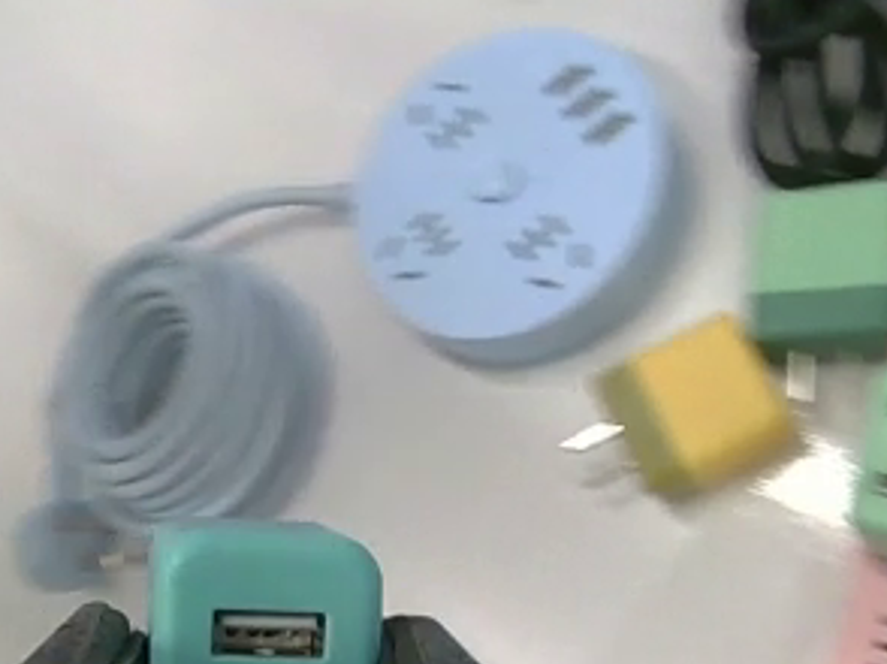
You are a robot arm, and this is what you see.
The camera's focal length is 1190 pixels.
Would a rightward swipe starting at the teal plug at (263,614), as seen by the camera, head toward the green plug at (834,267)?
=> yes
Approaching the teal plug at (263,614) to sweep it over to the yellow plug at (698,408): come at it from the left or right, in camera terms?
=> left
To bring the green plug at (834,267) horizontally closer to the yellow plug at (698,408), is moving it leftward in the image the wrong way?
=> no
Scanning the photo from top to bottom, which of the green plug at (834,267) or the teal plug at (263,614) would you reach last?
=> the teal plug
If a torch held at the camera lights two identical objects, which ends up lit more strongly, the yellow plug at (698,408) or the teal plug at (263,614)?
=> the teal plug
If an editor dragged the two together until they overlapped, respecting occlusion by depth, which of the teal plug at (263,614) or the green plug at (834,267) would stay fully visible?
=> the teal plug
